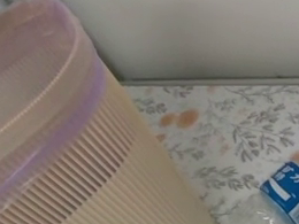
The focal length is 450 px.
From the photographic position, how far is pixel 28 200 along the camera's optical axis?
1.234ft

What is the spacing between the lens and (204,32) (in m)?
0.74

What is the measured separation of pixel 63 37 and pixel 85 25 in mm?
400

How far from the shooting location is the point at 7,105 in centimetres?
58.4

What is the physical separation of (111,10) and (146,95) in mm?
164

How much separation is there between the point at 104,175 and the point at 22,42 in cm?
22.6

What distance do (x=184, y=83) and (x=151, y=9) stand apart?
0.453 ft

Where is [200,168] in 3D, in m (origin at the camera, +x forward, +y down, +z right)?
(0.638, 0.079, 0.072)

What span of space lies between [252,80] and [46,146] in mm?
422

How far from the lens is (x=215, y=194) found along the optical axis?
1.941 ft

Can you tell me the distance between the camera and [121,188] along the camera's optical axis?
0.42 metres

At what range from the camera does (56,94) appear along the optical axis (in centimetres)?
35.5

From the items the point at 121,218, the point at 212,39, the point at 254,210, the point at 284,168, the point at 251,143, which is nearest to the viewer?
the point at 121,218

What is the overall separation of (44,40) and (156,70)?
37.7 cm

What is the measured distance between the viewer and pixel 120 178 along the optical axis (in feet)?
1.36

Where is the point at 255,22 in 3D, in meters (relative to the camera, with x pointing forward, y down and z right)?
(0.657, -0.134, 0.158)

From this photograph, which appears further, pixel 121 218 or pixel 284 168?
pixel 284 168

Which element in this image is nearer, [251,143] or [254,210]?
[254,210]

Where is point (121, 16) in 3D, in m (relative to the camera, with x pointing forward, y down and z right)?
(0.826, -0.171, -0.048)

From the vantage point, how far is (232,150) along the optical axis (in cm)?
62.6

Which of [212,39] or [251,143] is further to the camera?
[212,39]

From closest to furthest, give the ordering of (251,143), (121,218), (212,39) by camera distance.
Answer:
(121,218), (251,143), (212,39)

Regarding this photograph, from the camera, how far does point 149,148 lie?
44.8cm
